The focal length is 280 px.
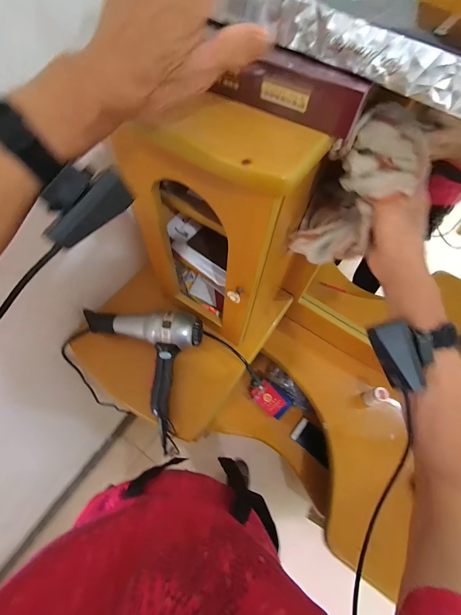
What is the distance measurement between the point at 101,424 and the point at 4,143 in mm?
1085

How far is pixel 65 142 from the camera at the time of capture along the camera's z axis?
186mm

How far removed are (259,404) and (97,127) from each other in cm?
75.1

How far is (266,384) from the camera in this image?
811 millimetres

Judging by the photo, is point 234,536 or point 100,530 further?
point 234,536

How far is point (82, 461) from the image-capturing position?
1.03 meters

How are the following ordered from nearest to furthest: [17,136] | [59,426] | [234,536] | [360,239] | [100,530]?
1. [17,136]
2. [100,530]
3. [234,536]
4. [360,239]
5. [59,426]

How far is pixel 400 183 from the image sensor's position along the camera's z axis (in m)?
0.28

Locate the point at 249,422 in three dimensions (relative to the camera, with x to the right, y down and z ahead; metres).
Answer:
(0.057, 0.348, 0.837)

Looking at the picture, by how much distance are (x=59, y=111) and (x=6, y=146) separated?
42 mm

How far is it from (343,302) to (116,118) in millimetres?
844

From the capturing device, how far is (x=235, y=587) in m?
0.20

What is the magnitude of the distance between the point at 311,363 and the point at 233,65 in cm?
69.7

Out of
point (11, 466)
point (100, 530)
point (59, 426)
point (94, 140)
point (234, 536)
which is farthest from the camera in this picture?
point (59, 426)

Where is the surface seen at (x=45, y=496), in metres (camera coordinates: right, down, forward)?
(-0.587, 0.600, 0.879)

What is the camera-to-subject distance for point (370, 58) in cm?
21.5

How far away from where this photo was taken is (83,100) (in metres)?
0.18

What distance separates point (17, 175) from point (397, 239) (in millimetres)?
322

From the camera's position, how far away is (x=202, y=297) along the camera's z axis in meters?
0.65

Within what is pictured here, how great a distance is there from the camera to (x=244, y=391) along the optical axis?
0.88 meters

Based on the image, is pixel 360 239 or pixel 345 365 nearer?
pixel 360 239

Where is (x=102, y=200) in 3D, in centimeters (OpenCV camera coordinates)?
(-9.5, -7.9, 20.5)

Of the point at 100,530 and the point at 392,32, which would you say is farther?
the point at 100,530
